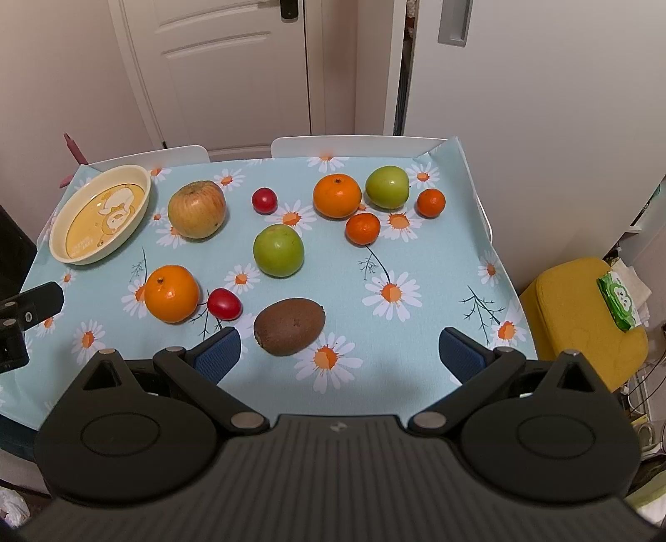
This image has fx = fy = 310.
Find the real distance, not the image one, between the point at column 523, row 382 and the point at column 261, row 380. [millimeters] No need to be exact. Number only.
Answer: 244
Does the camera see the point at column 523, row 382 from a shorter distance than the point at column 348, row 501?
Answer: no
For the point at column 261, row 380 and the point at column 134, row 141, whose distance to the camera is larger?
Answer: point at column 134, row 141
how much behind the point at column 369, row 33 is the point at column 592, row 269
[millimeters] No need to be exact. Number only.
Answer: 120
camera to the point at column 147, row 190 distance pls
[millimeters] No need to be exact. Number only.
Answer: 382
